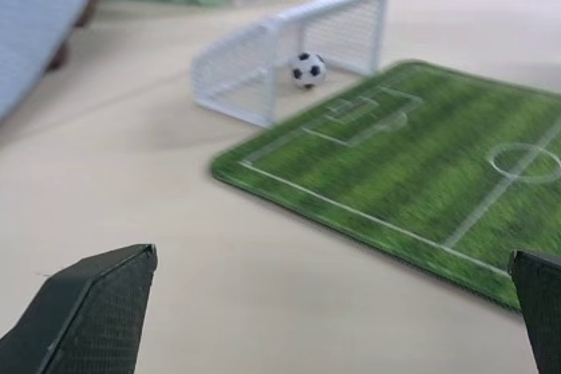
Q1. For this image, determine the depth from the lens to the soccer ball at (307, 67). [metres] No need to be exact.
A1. 0.33 metres

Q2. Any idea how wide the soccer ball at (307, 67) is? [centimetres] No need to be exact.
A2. 2 centimetres

